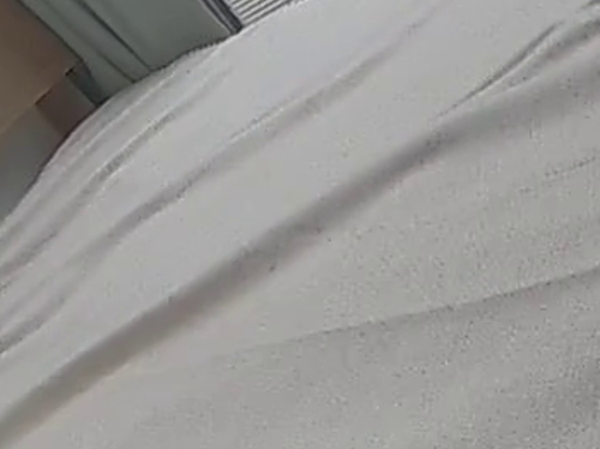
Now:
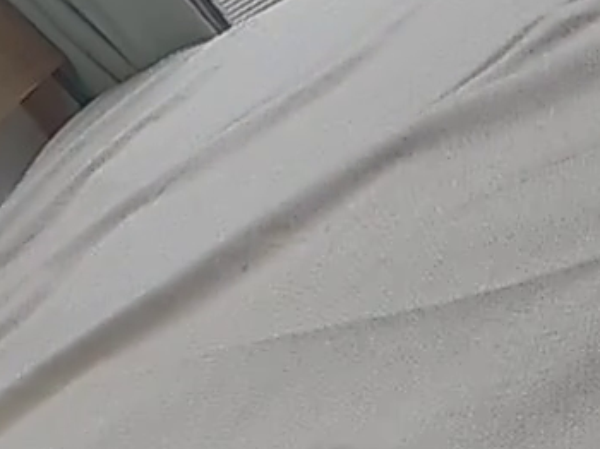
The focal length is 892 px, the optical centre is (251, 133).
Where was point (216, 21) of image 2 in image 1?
[230, 22]
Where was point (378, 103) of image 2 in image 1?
[397, 105]
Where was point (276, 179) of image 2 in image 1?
[299, 179]
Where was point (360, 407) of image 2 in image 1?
[394, 401]
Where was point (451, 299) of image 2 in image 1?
[479, 296]
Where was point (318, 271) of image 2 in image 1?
[345, 270]
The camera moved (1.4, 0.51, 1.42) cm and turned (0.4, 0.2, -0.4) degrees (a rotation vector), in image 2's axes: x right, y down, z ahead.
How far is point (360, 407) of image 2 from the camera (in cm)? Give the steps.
Same point in image 1: (394, 401)
Lens distortion: too large to triangulate
Depth by eye: about 34.8 cm
